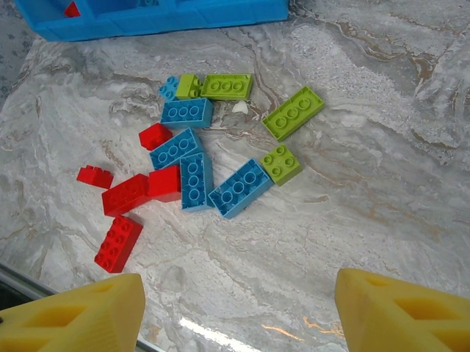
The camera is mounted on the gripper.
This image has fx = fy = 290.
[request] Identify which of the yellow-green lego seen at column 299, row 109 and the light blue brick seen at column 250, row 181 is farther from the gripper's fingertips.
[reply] the yellow-green lego
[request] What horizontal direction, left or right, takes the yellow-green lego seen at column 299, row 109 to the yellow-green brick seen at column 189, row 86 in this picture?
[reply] left
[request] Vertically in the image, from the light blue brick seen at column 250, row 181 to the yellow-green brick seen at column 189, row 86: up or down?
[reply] up
